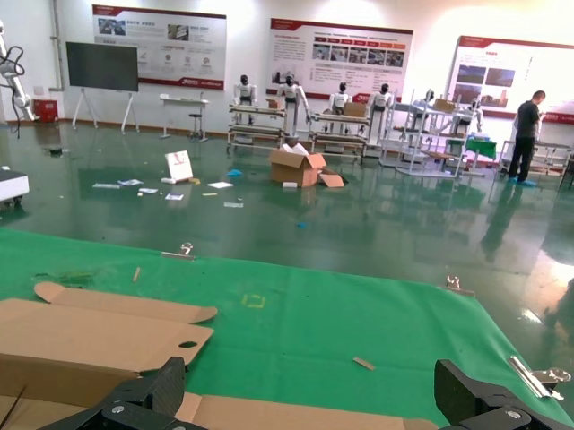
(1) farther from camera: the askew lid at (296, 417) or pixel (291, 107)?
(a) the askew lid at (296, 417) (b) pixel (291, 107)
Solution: b
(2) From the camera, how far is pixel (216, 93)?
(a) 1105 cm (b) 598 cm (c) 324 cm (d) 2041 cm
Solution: b
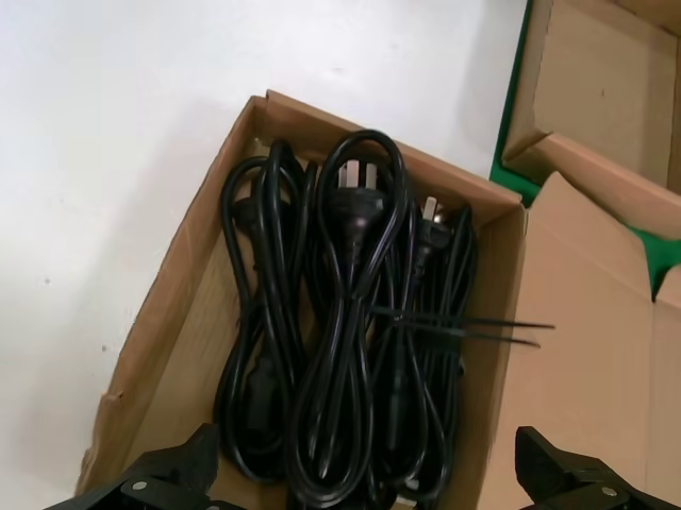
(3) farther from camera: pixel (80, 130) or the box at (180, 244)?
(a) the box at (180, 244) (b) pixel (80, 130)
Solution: b
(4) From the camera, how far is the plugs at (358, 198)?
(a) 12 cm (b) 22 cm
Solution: b
